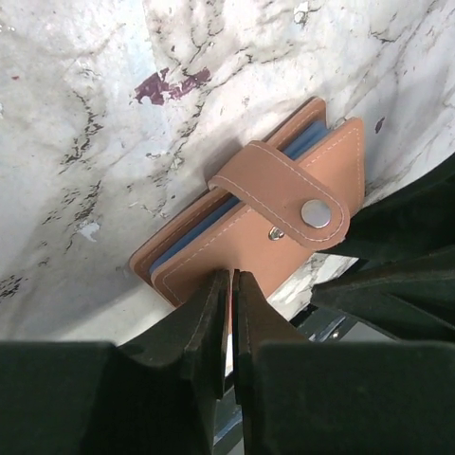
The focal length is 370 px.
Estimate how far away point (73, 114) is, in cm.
9.2
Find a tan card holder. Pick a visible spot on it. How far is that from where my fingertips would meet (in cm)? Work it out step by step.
Where the fingertips would meet: at (230, 279), depth ~ 14.9 cm
Tan card holder: at (262, 237), depth ~ 15.2 cm
Ahead = object depth - fingertip depth = 15.2 - 14.9 = 0.3 cm
Right of the fingertips ~ 1.3 cm
Down from the fingertips ~ -1.7 cm
Distance = sqrt(ahead**2 + right**2 + down**2) = sqrt(0.3**2 + 1.3**2 + (-1.7)**2) = 2.2 cm
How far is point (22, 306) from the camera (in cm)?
11.2
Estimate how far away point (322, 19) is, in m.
0.14
